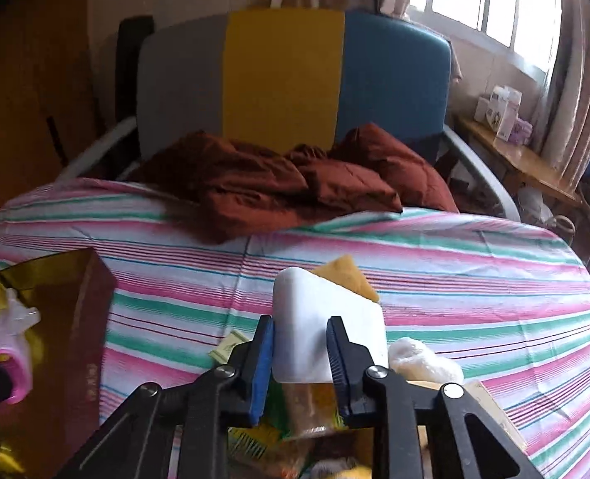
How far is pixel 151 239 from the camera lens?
0.975ft

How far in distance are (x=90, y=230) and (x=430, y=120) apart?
955 mm

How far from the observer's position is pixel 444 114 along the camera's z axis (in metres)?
0.692

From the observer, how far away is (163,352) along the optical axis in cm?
19.7

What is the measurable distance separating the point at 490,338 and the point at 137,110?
3.889 ft

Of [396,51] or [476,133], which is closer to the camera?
[396,51]

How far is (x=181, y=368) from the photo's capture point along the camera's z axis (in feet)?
0.619

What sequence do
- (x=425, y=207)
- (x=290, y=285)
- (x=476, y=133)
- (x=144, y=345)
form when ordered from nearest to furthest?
(x=290, y=285) < (x=144, y=345) < (x=425, y=207) < (x=476, y=133)

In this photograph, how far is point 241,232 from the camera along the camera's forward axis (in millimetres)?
276

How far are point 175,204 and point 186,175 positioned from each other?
4.6cm

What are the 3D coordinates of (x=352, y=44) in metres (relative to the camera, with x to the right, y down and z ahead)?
(0.175, -0.616, 0.612)

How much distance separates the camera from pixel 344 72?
0.661 metres

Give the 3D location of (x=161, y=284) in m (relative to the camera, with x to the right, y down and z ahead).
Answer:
(-0.147, 0.048, 0.251)

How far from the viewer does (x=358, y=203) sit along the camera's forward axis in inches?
12.63

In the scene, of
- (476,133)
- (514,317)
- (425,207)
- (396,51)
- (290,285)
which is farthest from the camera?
(476,133)

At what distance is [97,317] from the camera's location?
18.9 centimetres

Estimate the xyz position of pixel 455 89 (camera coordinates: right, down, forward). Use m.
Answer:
(0.731, -0.706, 0.856)

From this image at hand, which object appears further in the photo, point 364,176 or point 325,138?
point 325,138

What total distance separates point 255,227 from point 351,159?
1.146ft

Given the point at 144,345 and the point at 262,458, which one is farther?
the point at 144,345

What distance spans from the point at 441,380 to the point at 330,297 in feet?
0.442

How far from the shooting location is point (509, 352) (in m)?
0.201

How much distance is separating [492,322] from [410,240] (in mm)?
158
